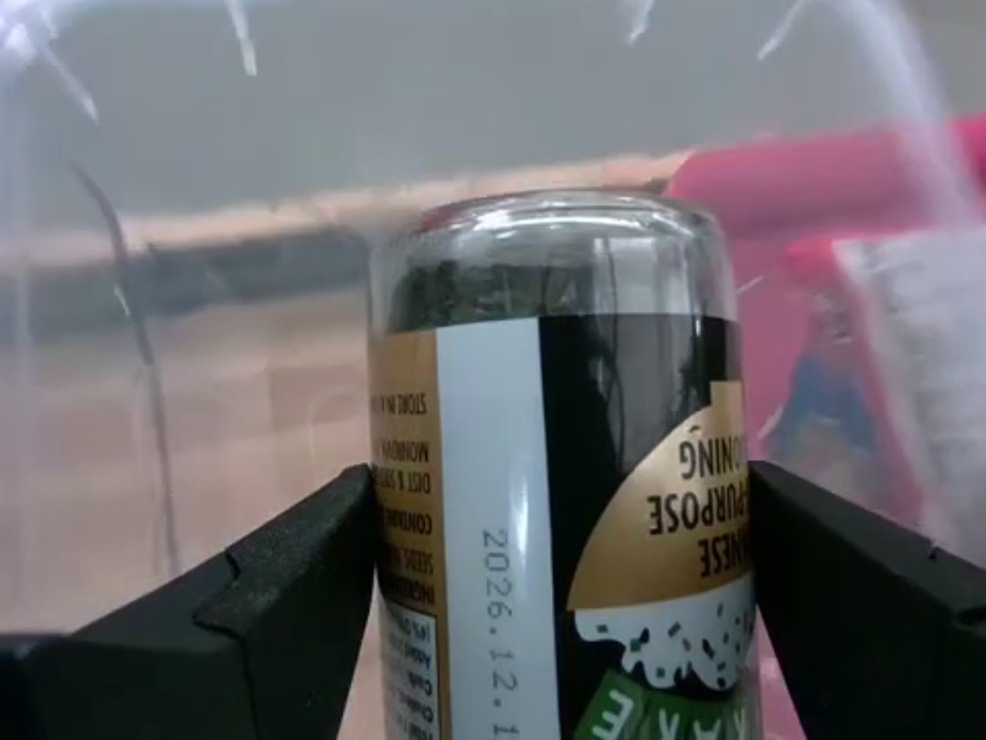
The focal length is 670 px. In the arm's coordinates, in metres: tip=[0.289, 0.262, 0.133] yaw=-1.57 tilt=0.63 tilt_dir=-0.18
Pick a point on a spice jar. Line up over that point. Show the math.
Spice jar: pixel (547, 453)
Spot straight below the gripper: (554, 492)
Error right in the image ≈ -0.007 m
Error up in the image ≈ 0.002 m
Image right, in the arm's axes = (cos(yaw), sin(yaw)) = (cos(-1.57), sin(-1.57)) = (0.001, -1.000)
Image up, in the arm's axes = (-sin(yaw), cos(yaw)) = (1.000, 0.001)
Move = error right * image right + error up * image up = -0.007 * (0.001, -1.000) + 0.002 * (1.000, 0.001) = (0.002, 0.007) m
Target = tip + move = (0.289, 0.262) + (0.002, 0.007) = (0.291, 0.269) m
Distance to move = sqrt(0.002^2 + 0.007^2) = 0.007 m
Lined up before moving (within 0.02 m)? 0.007 < 0.02, so yes
